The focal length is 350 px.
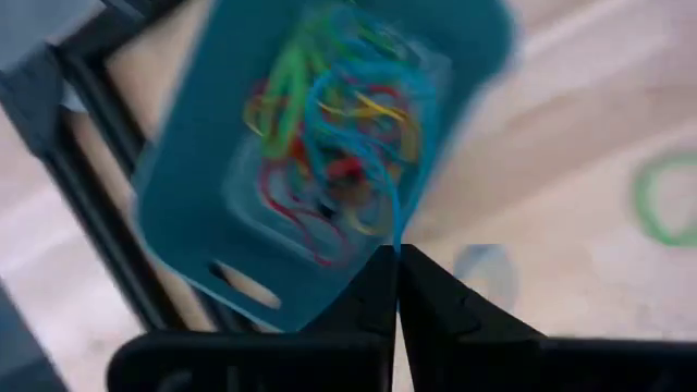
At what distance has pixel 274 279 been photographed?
0.229 meters

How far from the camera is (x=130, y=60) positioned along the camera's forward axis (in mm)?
266

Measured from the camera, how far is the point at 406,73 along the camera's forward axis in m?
0.238

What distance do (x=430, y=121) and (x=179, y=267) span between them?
181mm

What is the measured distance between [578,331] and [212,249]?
26.1 centimetres

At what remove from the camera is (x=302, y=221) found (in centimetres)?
26.1

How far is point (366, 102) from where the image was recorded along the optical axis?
23.2 centimetres

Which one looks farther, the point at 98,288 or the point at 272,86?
the point at 98,288

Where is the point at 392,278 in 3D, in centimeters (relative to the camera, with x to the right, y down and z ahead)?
(0.9, 1.8, 8.1)

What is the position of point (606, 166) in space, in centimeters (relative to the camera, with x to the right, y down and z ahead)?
(16.9, -2.3, 23.3)

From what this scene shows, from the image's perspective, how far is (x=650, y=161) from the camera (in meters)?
0.229

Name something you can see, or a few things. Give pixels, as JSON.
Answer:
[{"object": "thin blue rubber band", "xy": [405, 163]}]

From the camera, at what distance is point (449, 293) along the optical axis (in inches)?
2.84

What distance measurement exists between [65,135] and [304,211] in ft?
0.650

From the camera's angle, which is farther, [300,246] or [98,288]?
[98,288]

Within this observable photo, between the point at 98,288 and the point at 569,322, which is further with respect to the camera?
the point at 98,288

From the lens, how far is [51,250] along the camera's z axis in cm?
29.1

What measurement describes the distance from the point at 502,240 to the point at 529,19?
0.147 metres
